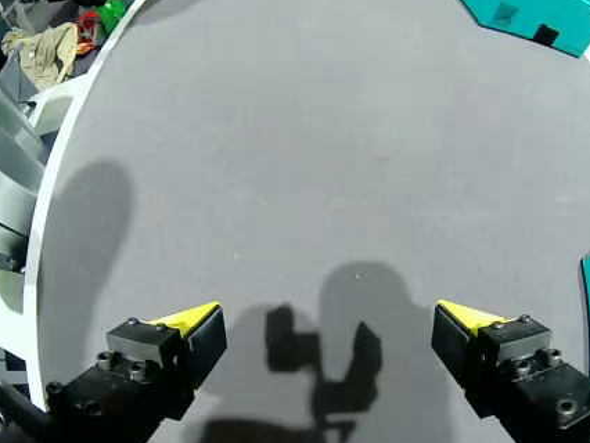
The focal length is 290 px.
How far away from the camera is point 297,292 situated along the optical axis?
225 mm

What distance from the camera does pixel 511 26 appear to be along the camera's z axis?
31.5 centimetres

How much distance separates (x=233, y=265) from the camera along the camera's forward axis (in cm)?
23.5

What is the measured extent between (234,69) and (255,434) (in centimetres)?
36.7

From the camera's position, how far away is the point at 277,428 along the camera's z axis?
189mm

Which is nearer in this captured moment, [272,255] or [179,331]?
[179,331]

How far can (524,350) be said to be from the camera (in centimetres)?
5.9

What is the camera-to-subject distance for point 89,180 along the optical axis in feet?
0.895

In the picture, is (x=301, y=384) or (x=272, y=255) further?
(x=272, y=255)

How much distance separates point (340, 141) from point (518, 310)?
0.771ft

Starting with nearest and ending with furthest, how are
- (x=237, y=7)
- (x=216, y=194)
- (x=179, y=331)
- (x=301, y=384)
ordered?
(x=179, y=331)
(x=301, y=384)
(x=216, y=194)
(x=237, y=7)

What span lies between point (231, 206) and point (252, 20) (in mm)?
286

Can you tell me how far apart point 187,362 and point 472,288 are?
0.743ft

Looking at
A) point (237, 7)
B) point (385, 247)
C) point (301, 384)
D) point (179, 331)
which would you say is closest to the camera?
point (179, 331)

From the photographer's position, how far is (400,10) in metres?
0.344

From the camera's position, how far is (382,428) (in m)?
0.183

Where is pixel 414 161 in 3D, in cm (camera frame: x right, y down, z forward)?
(11.2, -5.6, 25.6)

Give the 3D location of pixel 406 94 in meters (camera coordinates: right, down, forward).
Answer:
(0.120, -0.139, 0.284)

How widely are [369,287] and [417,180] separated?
0.107 meters

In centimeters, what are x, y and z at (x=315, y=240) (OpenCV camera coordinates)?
(1.6, 1.5, 23.8)

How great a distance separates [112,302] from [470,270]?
32.2 centimetres

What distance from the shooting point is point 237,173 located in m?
0.262

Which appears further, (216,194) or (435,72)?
(435,72)
